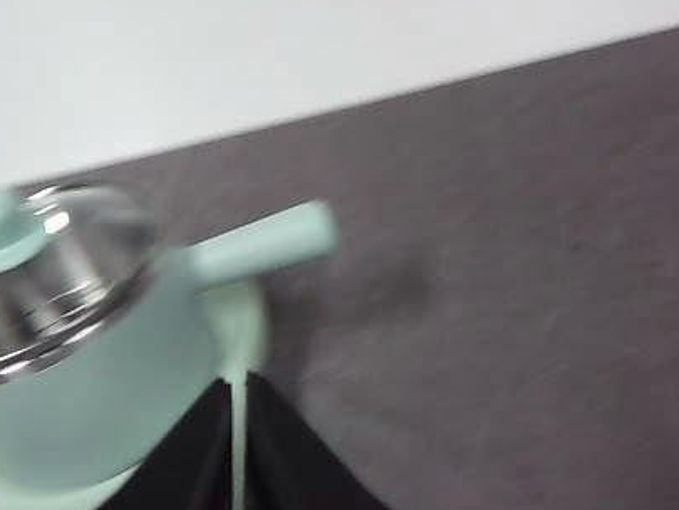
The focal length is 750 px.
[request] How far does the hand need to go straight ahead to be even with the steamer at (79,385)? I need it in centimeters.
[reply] 19.5 cm
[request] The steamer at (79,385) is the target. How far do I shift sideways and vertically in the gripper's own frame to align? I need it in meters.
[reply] left 0.072 m / down 0.126 m
